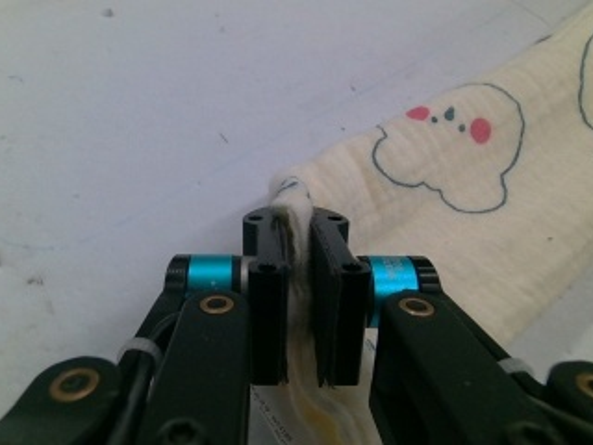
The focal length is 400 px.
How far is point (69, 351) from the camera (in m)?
0.12
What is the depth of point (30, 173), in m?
0.15
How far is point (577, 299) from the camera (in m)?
0.13
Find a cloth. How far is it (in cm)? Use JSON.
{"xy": [490, 184], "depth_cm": 14.4}
